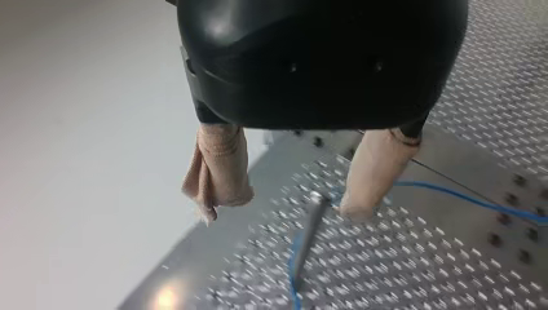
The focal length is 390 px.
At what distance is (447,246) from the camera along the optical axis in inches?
15.50

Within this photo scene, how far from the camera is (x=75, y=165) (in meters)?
0.419

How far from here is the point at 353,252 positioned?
0.383 meters

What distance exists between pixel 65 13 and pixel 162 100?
8.88 inches

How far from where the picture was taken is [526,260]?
39.0 centimetres

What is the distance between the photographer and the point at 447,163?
0.453 meters

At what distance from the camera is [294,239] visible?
38.7 centimetres

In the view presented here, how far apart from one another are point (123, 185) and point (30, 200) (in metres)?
0.089

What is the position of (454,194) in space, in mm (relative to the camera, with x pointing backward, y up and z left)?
(-425, -29, -190)

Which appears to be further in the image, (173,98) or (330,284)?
(173,98)

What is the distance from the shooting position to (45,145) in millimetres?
432

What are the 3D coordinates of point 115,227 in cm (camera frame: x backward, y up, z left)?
(-38.1, -5.9, 15.8)

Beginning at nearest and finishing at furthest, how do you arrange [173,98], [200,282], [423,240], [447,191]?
[200,282] → [423,240] → [447,191] → [173,98]

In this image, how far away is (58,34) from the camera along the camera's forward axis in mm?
536

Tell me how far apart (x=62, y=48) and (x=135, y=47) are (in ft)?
0.304

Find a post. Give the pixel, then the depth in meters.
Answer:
[309, 226], 0.259 meters

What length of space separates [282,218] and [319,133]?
12.4 cm

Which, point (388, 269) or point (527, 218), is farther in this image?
point (527, 218)
